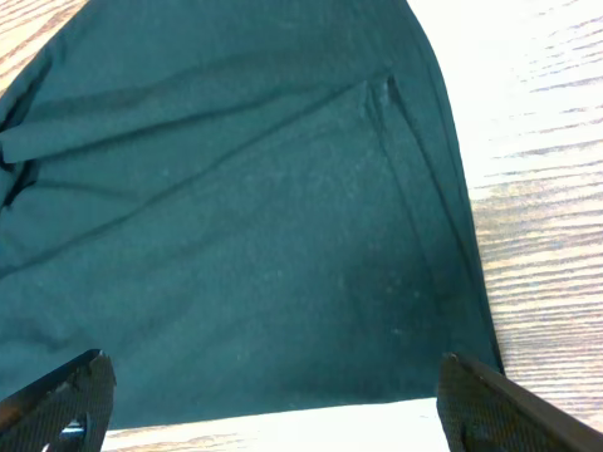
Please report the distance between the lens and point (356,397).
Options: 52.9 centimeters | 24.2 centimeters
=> 24.2 centimeters
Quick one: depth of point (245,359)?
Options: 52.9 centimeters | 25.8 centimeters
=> 25.8 centimeters
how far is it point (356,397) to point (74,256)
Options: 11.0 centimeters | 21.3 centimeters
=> 21.3 centimeters
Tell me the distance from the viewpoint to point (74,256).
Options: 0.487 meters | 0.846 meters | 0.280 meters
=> 0.280 meters
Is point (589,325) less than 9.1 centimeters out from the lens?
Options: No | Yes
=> No
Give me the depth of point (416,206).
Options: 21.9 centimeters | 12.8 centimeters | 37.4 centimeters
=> 21.9 centimeters
